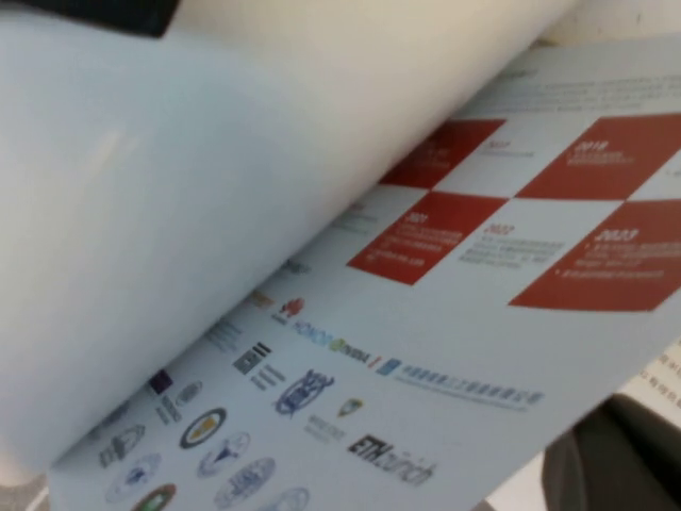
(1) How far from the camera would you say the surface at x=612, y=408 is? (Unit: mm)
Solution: Around 99 millimeters.
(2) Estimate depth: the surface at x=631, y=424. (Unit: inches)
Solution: Around 3.7 inches.
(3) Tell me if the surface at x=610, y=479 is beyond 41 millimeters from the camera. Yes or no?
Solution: Yes.
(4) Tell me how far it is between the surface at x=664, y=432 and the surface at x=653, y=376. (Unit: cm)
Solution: Around 19.3 centimeters.
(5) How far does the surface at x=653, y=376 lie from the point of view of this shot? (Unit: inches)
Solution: Around 10.4 inches.
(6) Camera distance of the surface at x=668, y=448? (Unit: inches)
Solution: Around 3.4 inches.
